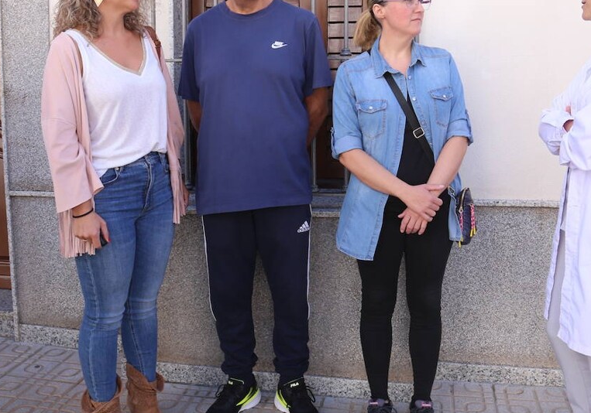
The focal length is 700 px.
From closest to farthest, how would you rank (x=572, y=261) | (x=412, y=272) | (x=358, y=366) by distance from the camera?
(x=572, y=261)
(x=412, y=272)
(x=358, y=366)

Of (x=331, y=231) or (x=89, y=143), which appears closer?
(x=89, y=143)

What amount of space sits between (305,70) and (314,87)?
0.09 metres

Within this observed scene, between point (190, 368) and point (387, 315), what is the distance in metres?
1.26

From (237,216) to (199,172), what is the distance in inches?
10.9

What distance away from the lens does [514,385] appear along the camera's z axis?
142 inches

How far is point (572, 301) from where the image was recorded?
256 centimetres

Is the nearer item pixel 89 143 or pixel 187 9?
pixel 89 143

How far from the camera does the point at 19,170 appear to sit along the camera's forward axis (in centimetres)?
421

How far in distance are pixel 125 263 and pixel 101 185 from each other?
13.6 inches

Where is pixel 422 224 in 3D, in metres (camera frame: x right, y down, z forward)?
(0.53, 0.08, 2.91)

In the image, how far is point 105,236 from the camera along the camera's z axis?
9.22ft

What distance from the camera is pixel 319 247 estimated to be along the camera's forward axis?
3.62m

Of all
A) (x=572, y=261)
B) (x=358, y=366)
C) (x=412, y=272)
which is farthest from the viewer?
(x=358, y=366)

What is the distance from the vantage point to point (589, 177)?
251cm

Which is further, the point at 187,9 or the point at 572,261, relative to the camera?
the point at 187,9

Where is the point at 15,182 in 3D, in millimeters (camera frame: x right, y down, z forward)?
(-1665, -147, 4230)

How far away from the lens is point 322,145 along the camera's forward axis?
12.8 feet

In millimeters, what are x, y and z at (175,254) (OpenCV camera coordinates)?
(-642, 254, 3800)

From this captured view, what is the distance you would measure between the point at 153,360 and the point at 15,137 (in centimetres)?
179

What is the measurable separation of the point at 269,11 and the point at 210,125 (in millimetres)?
581

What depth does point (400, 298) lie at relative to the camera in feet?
11.8

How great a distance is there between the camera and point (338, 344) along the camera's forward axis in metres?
3.67
